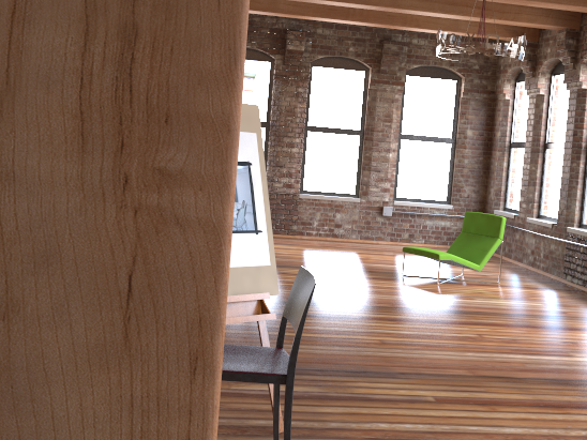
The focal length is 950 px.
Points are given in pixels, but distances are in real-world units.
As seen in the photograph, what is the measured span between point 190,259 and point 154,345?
87 millimetres

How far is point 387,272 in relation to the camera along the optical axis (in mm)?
11194

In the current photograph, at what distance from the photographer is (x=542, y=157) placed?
1288 cm

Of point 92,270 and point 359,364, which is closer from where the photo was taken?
point 92,270

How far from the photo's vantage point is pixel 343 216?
14.7m

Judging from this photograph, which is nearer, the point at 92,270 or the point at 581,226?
the point at 92,270

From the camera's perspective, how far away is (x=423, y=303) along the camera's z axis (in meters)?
8.98

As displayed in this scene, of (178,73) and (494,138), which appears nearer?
(178,73)

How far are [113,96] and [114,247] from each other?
14cm

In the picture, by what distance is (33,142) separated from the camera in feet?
2.87

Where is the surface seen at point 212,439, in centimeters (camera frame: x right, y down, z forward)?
(-8, 21, 91)

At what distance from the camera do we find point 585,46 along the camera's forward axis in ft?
36.7

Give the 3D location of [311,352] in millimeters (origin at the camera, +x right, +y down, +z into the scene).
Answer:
(122, 898, 6437)

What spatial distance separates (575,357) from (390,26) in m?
6.90

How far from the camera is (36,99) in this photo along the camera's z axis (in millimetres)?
871

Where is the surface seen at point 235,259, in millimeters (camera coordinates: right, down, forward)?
(-272, 186, 4500)

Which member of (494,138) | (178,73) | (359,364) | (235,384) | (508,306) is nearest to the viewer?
(178,73)

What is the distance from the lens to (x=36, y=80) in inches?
34.2

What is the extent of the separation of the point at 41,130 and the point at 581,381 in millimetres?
5744

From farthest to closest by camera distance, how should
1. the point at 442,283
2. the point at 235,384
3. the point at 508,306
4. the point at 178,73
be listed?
the point at 442,283 > the point at 508,306 > the point at 235,384 > the point at 178,73

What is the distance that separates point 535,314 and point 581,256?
8.25ft

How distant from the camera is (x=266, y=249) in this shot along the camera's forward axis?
466 cm

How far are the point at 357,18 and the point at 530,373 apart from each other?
24.2ft
